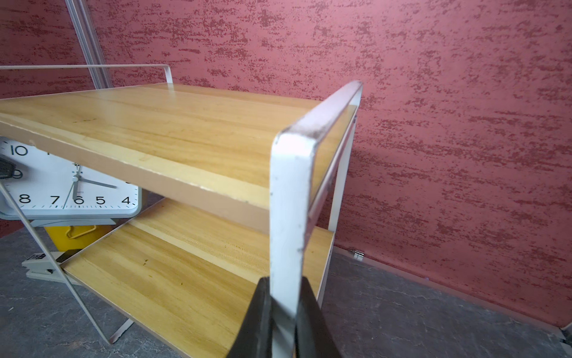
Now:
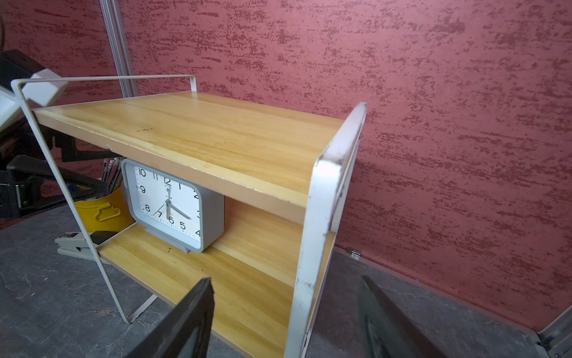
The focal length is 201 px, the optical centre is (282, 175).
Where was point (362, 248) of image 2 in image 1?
[365, 248]
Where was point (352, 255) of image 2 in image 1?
[355, 255]
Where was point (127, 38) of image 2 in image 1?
[98, 35]
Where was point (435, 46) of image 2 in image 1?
[440, 15]
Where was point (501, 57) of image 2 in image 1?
[518, 21]
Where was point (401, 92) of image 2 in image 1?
[402, 72]
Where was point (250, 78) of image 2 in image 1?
[233, 69]
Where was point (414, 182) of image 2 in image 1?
[420, 172]
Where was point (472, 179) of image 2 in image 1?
[486, 165]
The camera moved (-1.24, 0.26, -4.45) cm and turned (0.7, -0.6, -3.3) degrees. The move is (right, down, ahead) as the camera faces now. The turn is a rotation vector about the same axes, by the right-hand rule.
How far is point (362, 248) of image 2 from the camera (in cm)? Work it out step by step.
In image 1: (365, 248)
Lens distortion: small
With the camera's turn undone = (365, 248) rotated by (-0.7, 0.6, 3.3) degrees = (363, 256)
Parallax in y = 256 − 248 = 8 px, too small to triangulate
Depth by eye ≈ 53.0 cm
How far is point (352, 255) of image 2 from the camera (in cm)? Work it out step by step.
In image 1: (355, 255)
Lens distortion: small, but non-square pixels can throw off triangulation
Depth by eye ≈ 52.2 cm
